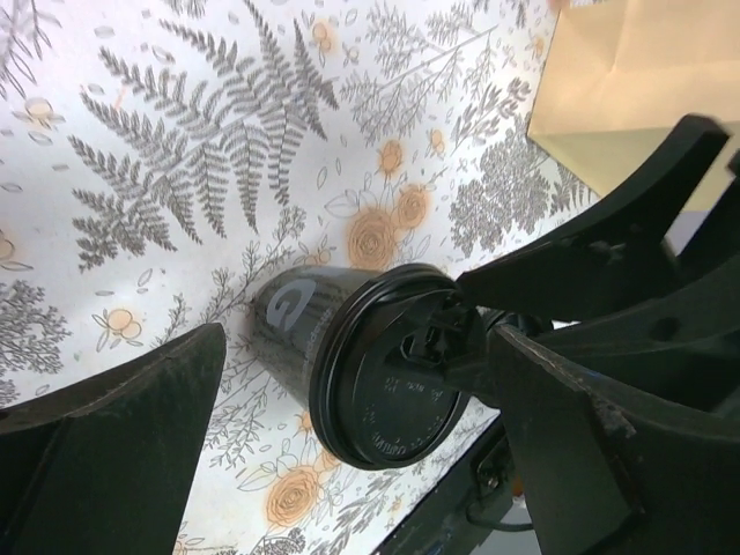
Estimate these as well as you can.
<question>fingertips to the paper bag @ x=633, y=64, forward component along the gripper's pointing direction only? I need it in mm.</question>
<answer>260 millimetres</answer>
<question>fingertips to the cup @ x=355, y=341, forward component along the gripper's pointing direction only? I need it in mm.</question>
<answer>7 millimetres</answer>
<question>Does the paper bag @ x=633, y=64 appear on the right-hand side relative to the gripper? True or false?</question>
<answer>true</answer>
